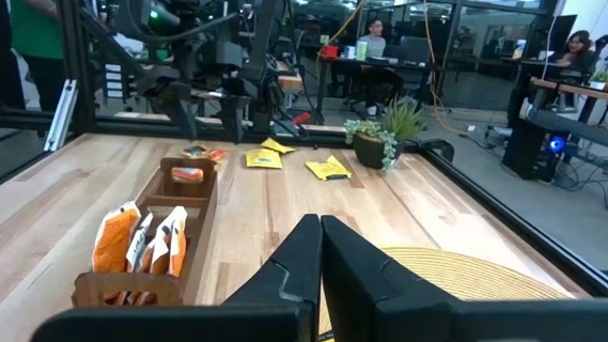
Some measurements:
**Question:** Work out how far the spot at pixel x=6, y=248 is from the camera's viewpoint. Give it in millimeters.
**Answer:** 351 mm.

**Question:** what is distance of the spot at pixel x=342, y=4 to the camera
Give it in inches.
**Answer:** 166.5 in.

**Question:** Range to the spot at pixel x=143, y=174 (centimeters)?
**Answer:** 55.2 cm.

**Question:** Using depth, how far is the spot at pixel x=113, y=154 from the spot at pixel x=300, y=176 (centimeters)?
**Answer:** 34.2 cm.

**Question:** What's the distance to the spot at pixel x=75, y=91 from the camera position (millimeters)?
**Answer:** 666 mm.

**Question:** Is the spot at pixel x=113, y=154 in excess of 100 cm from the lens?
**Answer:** No.

